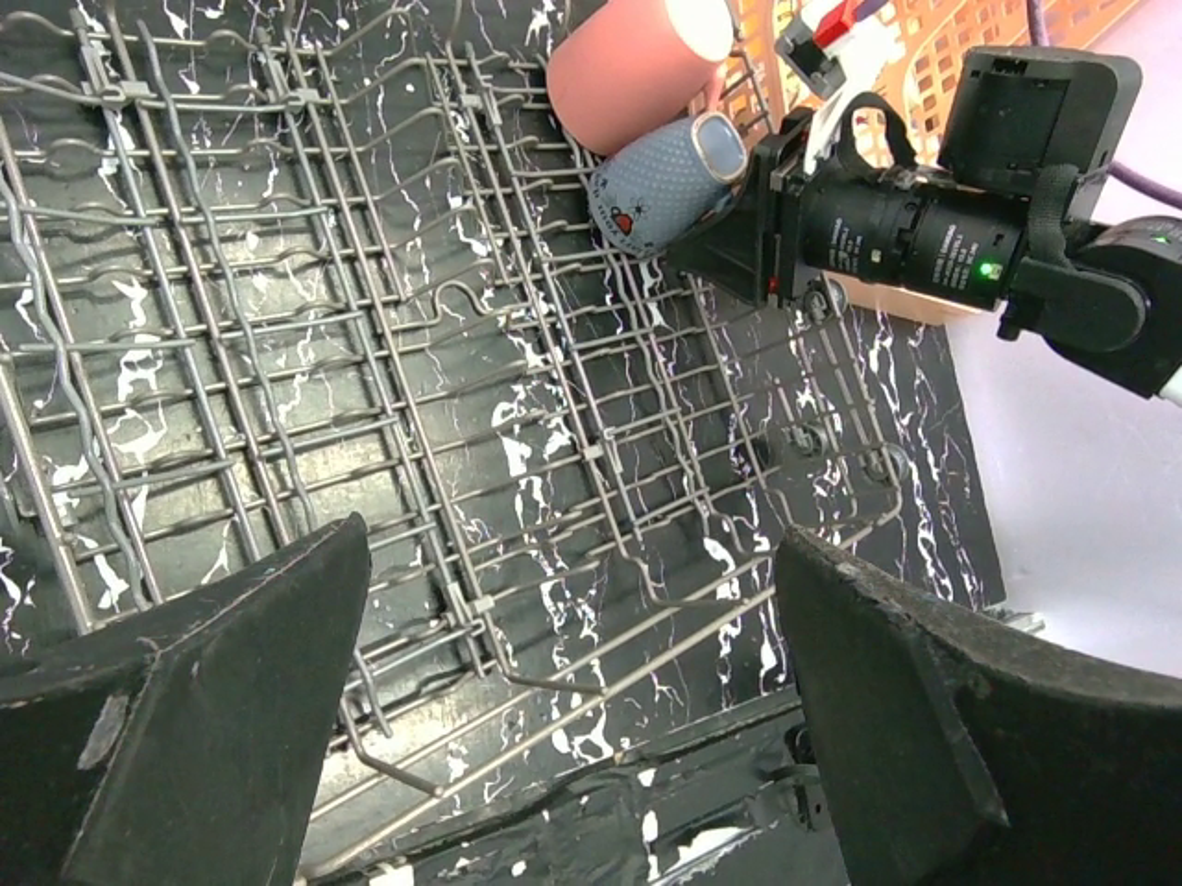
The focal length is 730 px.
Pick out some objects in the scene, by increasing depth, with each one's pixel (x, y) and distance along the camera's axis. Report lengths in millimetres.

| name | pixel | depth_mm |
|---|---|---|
| gray metal dish rack | [261, 288] | 362 |
| pink mug | [632, 67] | 431 |

